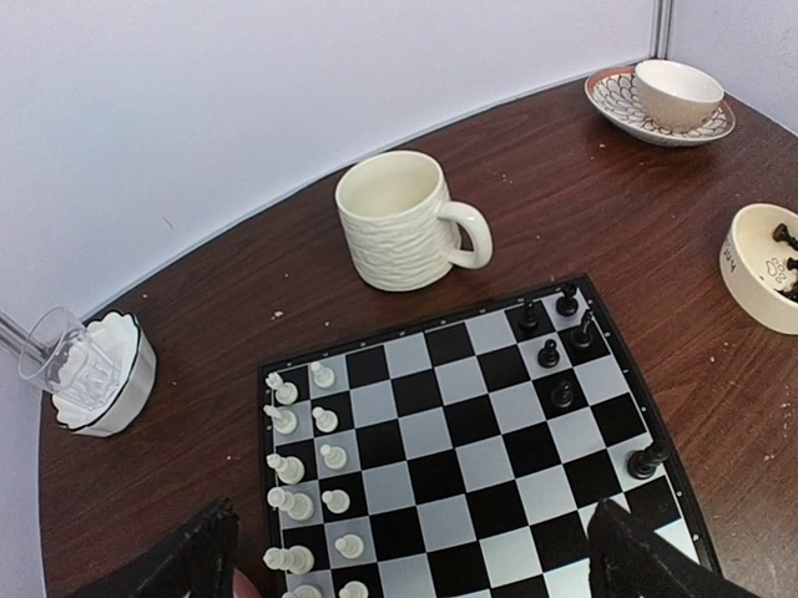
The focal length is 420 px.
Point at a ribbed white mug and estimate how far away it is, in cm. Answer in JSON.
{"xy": [397, 180], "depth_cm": 36.0}
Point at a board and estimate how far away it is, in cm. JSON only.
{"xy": [475, 482], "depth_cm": 24.8}
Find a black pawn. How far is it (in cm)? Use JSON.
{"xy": [644, 461], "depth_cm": 21.3}
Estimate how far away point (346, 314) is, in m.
0.369
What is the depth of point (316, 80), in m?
0.437
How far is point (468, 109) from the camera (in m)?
0.552
